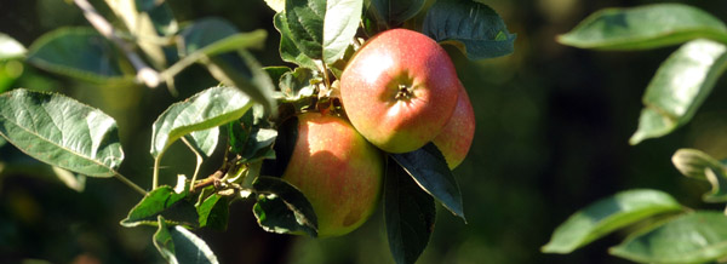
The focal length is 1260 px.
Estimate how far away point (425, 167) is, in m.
0.747
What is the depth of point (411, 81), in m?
0.720
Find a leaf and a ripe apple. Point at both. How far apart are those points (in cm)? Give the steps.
Leaf: at (608, 218), depth ~ 72.0 cm
Ripe apple: at (400, 90), depth ~ 71.4 cm
Offset across the image ~ 14.0 cm
Depth offset = 72.0 - 71.4 = 0.6 cm
Straight-line distance = sqrt(offset across the image**2 + depth offset**2) = sqrt(14.0**2 + 0.6**2) = 14.0 cm
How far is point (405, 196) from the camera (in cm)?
77.7
